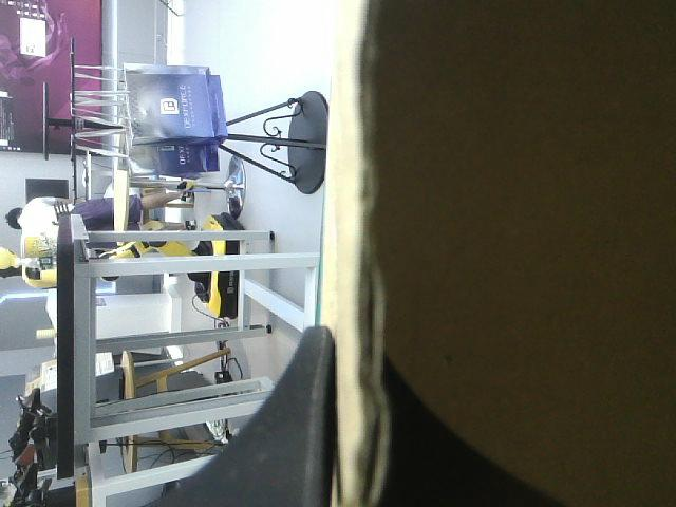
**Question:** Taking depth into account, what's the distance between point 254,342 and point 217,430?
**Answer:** 0.45m

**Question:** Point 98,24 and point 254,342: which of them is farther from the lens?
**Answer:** point 98,24

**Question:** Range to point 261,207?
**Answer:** 2.59m

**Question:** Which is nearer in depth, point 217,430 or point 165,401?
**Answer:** point 165,401

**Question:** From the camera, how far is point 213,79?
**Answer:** 1.79m

